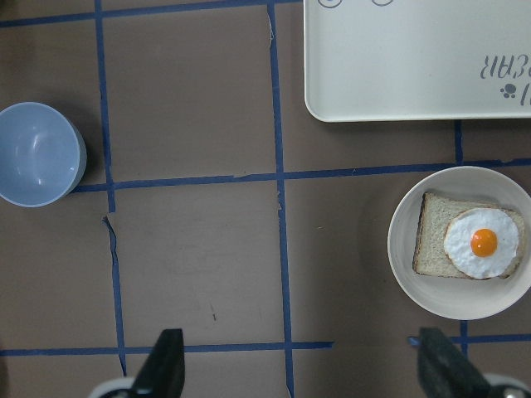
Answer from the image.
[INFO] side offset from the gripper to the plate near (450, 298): Right by 23.3 cm
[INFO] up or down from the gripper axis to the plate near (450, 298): Down
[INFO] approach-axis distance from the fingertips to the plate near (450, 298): 34.4 cm
